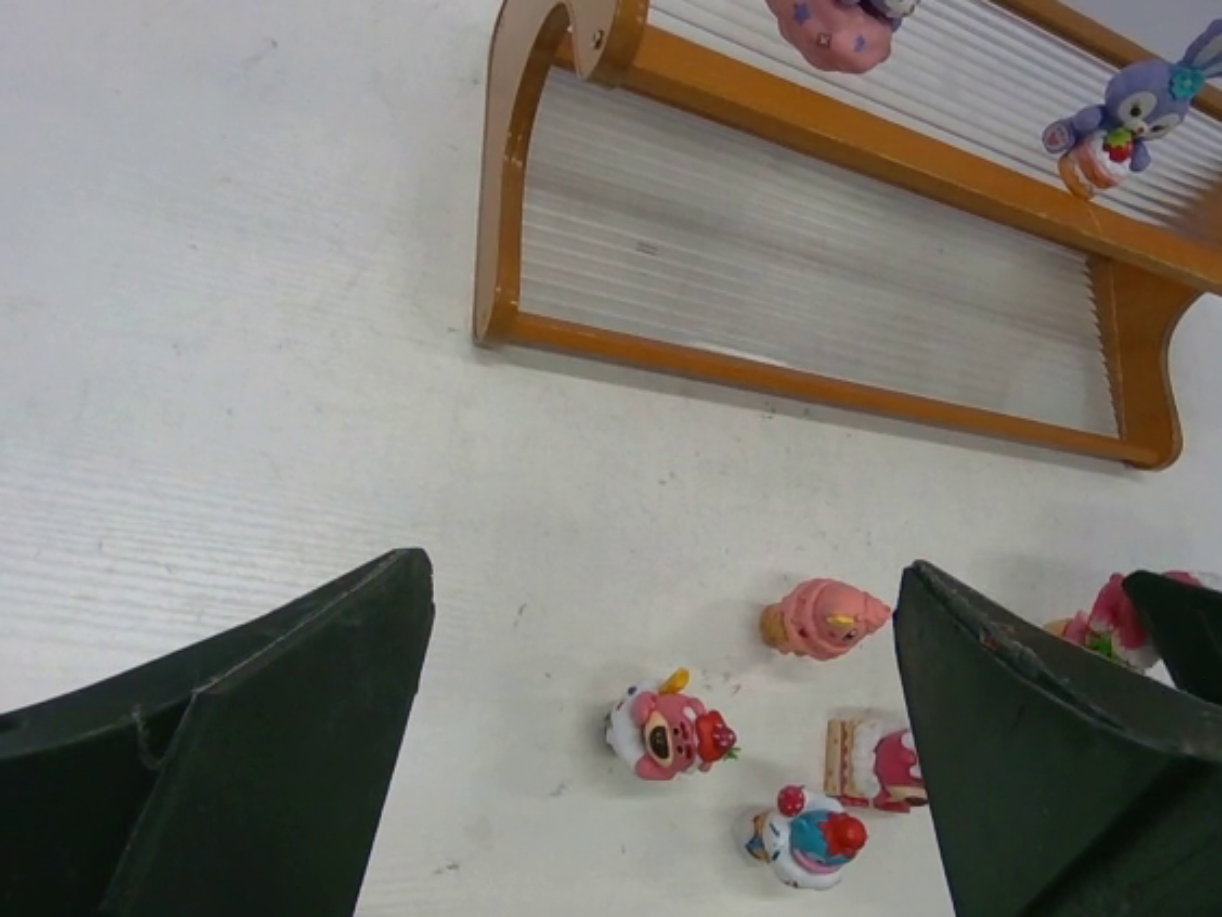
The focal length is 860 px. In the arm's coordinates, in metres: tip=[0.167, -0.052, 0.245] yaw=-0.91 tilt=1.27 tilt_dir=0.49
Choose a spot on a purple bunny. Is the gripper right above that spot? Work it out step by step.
Purple bunny: pixel (1149, 98)
Going straight down, the gripper lands at: (405, 687)
Error right in the picture ≈ 0.245 m
Error up in the picture ≈ 0.245 m
Picture right, in the arm's axes = (cos(yaw), sin(yaw)) = (cos(-0.91), sin(-0.91)) = (0.614, -0.790)
Picture up, in the arm's axes = (-sin(yaw), cos(yaw)) = (0.790, 0.614)
Move = error right · picture right + error up · picture up = 0.245 · (0.614, -0.790) + 0.245 · (0.790, 0.614) = (0.344, -0.043) m
New position = tip + move = (0.167, -0.052) + (0.344, -0.043) = (0.511, -0.095) m
Distance to move = √(0.344² + (-0.043)²) = 0.347 m
Lined up (within 0.02 m)? 0.347 ≥ 0.02, so no
